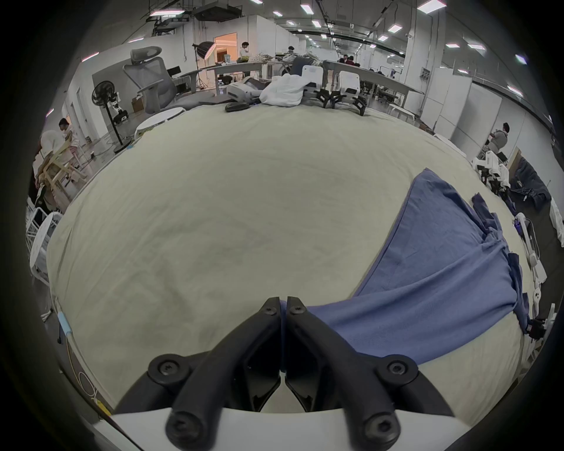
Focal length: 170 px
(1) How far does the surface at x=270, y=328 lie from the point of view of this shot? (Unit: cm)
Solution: 8 cm
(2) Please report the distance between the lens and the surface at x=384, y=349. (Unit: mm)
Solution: 96 mm
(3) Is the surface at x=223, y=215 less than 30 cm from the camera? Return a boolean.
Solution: True
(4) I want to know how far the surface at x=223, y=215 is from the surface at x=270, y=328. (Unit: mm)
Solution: 137 mm
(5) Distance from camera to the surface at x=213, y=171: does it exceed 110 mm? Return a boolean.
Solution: True
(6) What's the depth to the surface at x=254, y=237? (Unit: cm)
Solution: 17 cm
